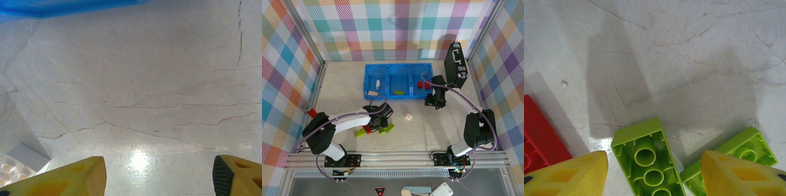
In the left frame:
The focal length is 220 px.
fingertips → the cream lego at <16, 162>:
14.9cm.
